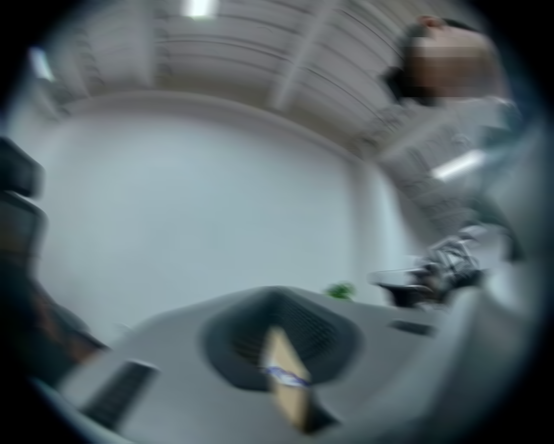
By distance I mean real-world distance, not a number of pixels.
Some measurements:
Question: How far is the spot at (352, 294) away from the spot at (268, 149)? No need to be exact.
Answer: around 2.2 m

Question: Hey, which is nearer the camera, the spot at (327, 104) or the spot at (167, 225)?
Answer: the spot at (167, 225)

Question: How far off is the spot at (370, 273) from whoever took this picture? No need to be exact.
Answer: around 1.5 m

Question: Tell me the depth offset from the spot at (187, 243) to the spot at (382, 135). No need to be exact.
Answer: around 0.8 m

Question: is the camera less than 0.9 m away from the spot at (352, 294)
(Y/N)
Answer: N

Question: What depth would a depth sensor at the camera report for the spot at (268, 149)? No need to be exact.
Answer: around 1.5 m

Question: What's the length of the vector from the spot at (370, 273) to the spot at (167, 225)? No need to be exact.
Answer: around 2.5 m

